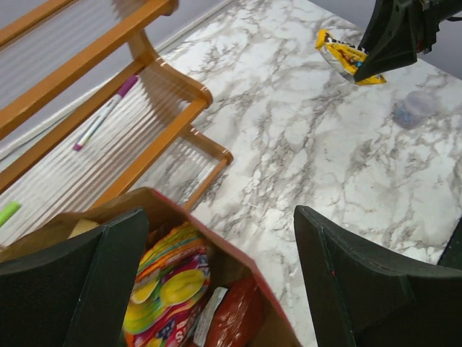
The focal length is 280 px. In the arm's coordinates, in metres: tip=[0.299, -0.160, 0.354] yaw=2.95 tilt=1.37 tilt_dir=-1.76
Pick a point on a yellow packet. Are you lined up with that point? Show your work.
Yellow packet: at (345, 57)
Going straight down, the gripper lands at: (224, 291)
Offset right in the picture ≈ 0.174 m
Offset up in the picture ≈ 0.291 m
Picture right, in the arm's axes = (cos(yaw), sin(yaw)) = (cos(2.95), sin(2.95)) = (-0.982, 0.190)
Picture up, in the arm's axes = (-sin(yaw), cos(yaw)) = (-0.190, -0.982)
Move = offset right × picture right + offset up × picture up = 0.174 × (-0.982, 0.190) + 0.291 × (-0.190, -0.982) = (-0.226, -0.253) m
New position = tip + move = (0.299, -0.160) + (-0.226, -0.253) = (0.073, -0.413) m
Length of the move = √((-0.226)² + (-0.253)²) = 0.339 m
Lined up (within 0.02 m)? 0.339 ≥ 0.02, so no
